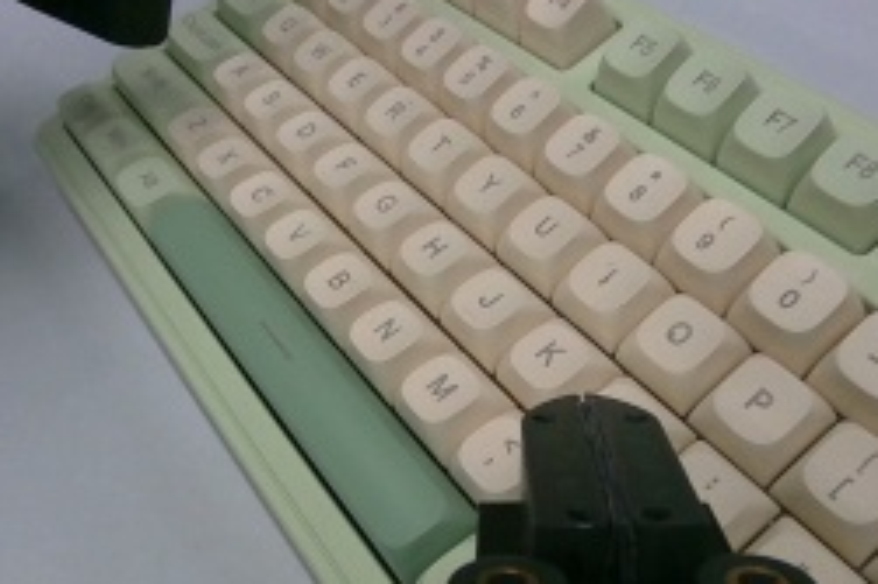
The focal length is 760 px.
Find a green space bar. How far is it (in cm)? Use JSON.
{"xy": [407, 505], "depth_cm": 13.3}
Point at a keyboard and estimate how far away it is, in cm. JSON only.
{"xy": [452, 204], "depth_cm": 16.8}
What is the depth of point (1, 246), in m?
0.237
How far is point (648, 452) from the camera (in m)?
0.089
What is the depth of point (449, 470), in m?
0.138
